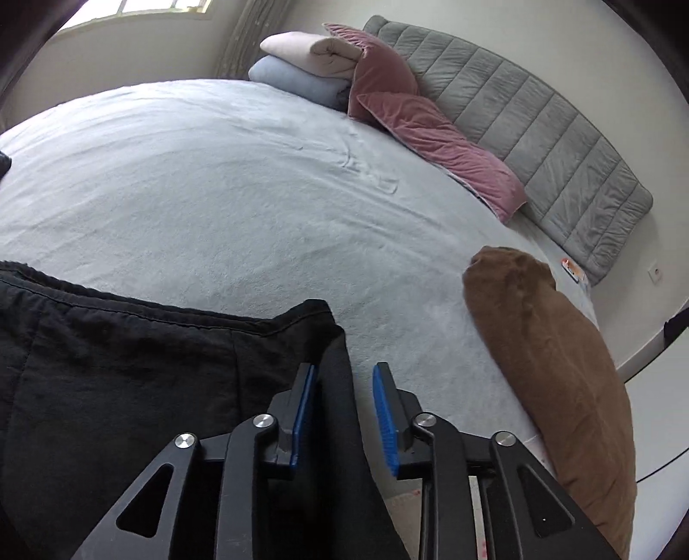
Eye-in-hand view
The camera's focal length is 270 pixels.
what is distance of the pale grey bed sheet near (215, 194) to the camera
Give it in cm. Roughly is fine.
21 centimeters

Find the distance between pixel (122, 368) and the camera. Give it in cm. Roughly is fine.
9 centimeters

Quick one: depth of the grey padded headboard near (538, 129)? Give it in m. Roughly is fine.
0.72 meters

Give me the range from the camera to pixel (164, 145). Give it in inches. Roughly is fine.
9 inches

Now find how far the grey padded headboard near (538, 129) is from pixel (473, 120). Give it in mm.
295 millimeters

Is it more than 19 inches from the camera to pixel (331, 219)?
Nope

